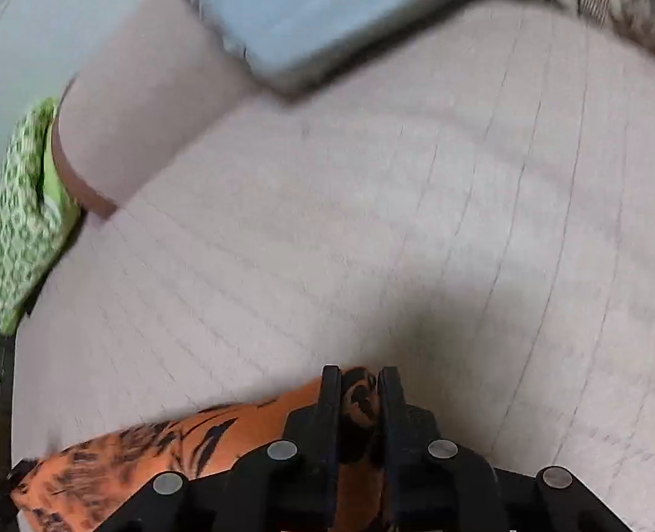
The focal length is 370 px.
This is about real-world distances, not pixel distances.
- From pixel (169, 275), how far is pixel (53, 385)?
- Looks like 360 millimeters.
- Tell me if pixel (355, 68) is beyond 790 millimeters from the camera. True or false?
- false
- quick check: pixel (337, 190) or pixel (185, 6) closer to cam?
- Pixel (337, 190) is closer to the camera.
